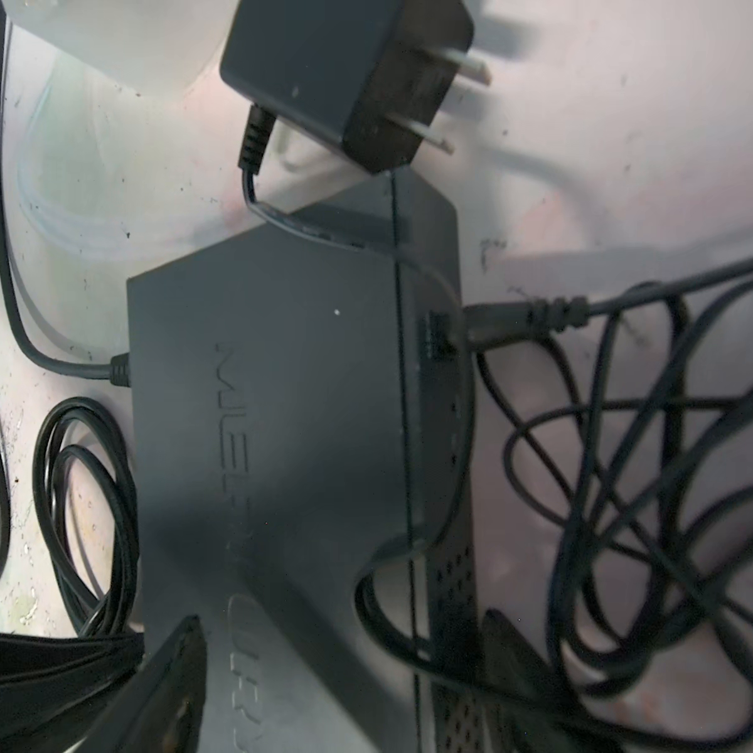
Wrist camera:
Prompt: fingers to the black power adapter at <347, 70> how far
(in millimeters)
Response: 110 millimeters

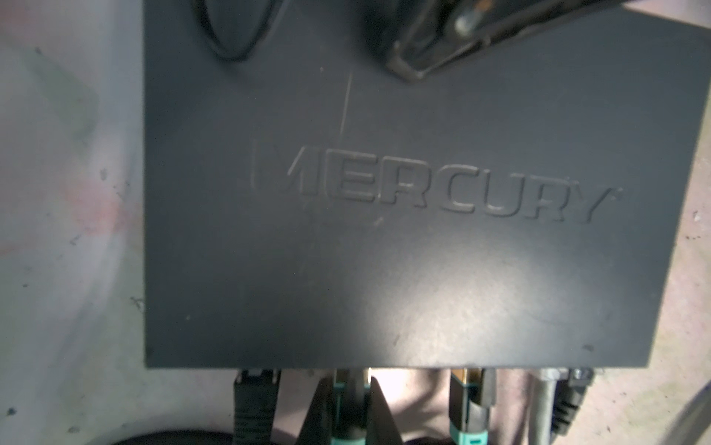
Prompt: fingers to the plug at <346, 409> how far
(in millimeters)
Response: 14 millimeters

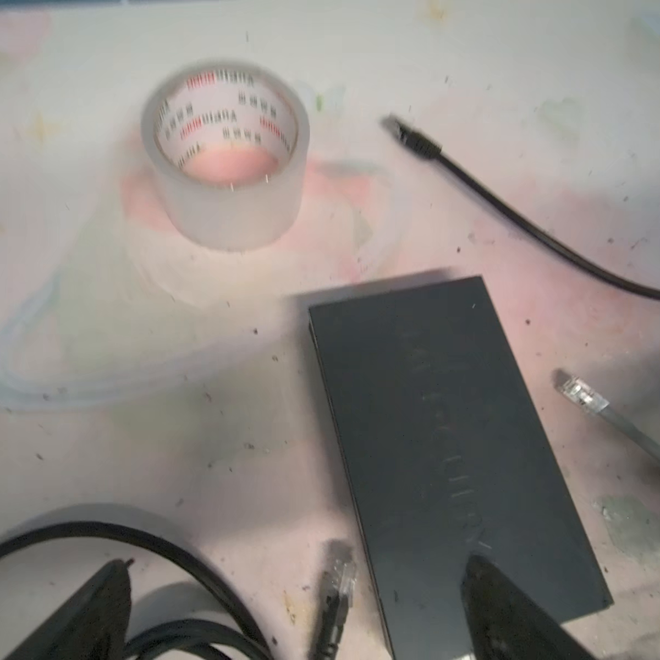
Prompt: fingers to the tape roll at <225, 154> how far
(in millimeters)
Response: 252 millimeters

